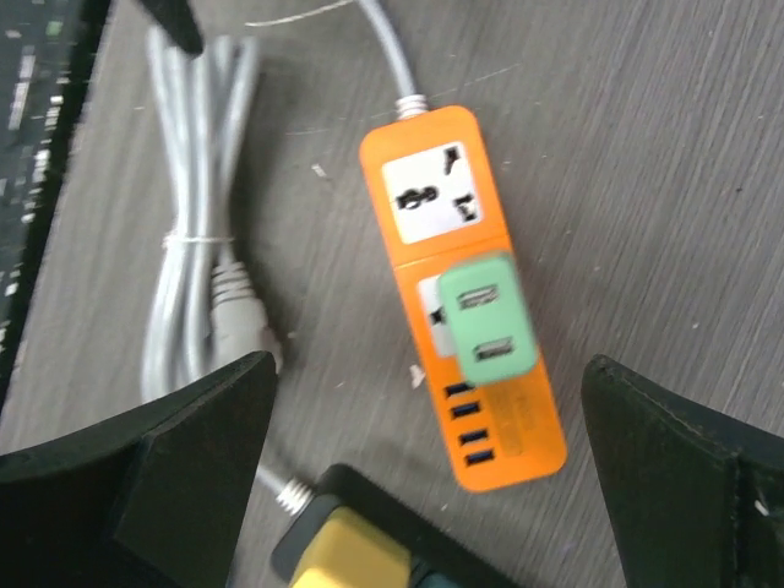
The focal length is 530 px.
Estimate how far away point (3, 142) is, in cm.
25.0
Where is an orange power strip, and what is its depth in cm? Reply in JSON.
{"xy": [424, 156], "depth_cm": 21.1}
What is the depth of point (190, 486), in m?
0.099
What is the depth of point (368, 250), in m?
0.248
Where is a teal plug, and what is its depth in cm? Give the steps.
Position in the image: (478, 287)
Edges: (471, 261), (504, 378)
Span in pixels = √((504 - 471)² + (378 - 261)²) = 122 px
Actual span ≈ 4.0 cm
Depth = focal length · actual span / span in pixels = 530 · 4.0 / 122 = 17.4 cm
